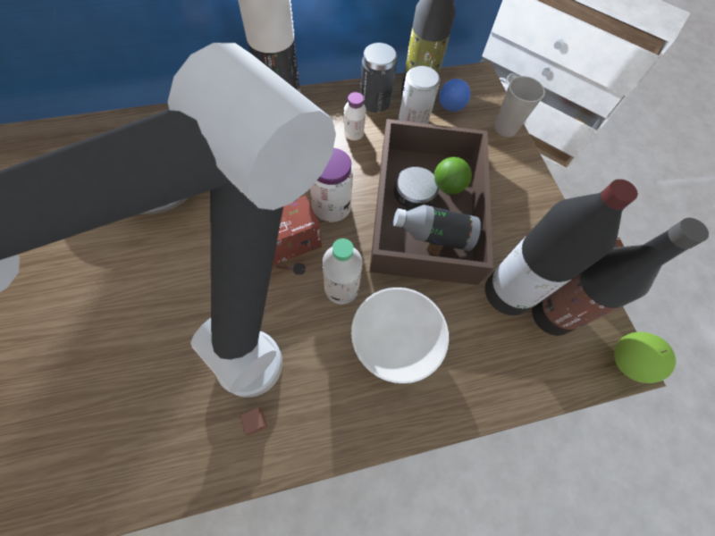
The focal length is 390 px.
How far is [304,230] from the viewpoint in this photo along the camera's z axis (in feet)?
2.120

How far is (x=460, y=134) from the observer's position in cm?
76.8

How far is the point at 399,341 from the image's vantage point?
653 mm

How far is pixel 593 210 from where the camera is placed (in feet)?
1.463

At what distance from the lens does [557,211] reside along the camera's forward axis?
19.23 inches

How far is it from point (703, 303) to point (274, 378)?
1781 millimetres

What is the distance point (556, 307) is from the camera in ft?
2.019

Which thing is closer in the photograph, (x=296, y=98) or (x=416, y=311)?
(x=296, y=98)

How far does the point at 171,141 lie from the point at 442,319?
1.557 feet

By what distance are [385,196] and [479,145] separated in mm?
214

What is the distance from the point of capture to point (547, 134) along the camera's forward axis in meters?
1.441

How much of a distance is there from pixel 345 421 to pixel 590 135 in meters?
1.314

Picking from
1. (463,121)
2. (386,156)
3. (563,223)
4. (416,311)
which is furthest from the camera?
(463,121)

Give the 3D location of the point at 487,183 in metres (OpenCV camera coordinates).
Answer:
(0.238, -0.155, 0.711)

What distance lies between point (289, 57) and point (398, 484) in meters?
1.222

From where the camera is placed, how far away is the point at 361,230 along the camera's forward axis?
2.440 ft

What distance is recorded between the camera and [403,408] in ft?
2.009

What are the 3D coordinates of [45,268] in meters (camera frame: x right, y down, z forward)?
(-0.549, 0.001, 0.681)

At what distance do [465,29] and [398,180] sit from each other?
47.6cm

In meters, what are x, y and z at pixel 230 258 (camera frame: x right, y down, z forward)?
(-0.110, -0.008, 0.334)

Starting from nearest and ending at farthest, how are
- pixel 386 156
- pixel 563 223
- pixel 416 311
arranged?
pixel 563 223 < pixel 416 311 < pixel 386 156

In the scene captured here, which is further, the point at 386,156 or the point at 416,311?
the point at 386,156
